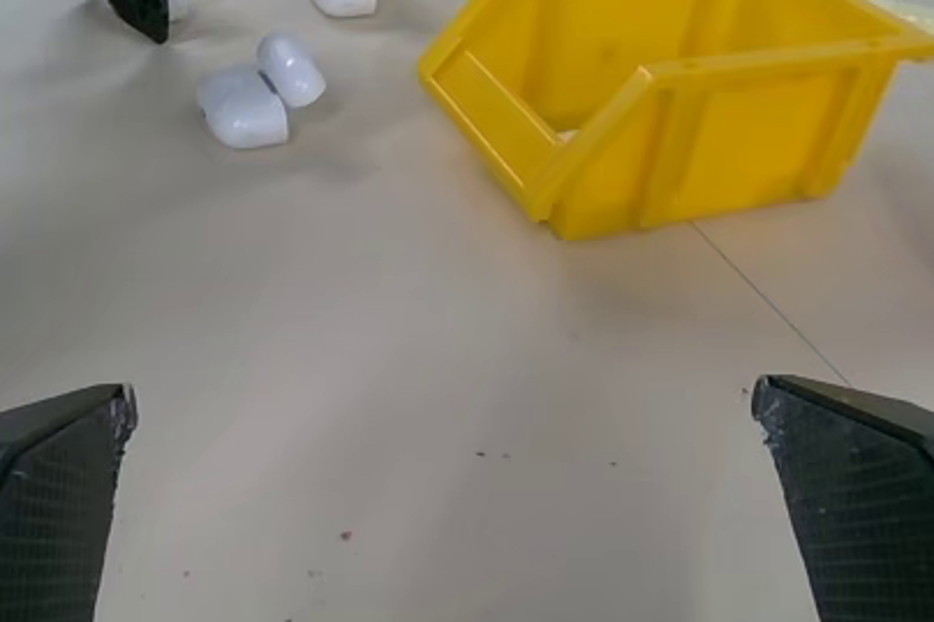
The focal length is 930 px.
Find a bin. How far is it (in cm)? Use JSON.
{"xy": [673, 75], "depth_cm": 33.7}
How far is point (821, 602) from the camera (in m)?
0.090
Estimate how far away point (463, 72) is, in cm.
41.5
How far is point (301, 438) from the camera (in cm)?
29.7
